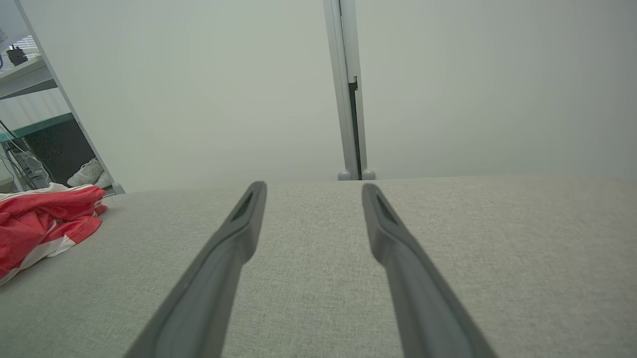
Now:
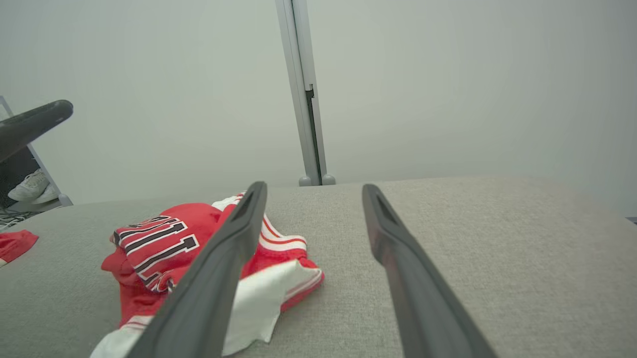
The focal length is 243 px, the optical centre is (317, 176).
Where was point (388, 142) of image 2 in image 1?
[434, 138]
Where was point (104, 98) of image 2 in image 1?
[155, 93]
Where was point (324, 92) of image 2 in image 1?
[369, 91]
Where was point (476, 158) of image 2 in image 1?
[530, 156]
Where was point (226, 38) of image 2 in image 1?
[272, 33]
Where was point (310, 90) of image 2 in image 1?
[354, 83]
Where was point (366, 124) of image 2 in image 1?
[411, 119]
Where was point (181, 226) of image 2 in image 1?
hidden
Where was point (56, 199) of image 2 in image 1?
[110, 186]
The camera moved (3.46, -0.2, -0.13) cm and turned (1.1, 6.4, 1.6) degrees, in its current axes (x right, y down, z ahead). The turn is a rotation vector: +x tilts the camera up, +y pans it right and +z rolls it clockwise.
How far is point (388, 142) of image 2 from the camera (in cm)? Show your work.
In image 1: (434, 138)
Lens distortion: small
Corrected for the turn = (434, 138) rotated by (-1.1, -6.4, -1.6) degrees = (401, 142)
Parallax in x = 401 − 388 = 13 px
Pixels from centre = 401 − 317 = 84 px
Depth = (focal length × move right − pixels from centre × move ahead) / parallax = (243 × 3.46 − 84 × (-0.13)) / 13 = (840.78 − (-10.92)) / 13 = 851.7 / 13 = 65.5 cm
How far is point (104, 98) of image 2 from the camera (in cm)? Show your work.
In image 1: (155, 93)
Lens distortion: too large to triangulate
Depth by eye ≈ 68.3 cm
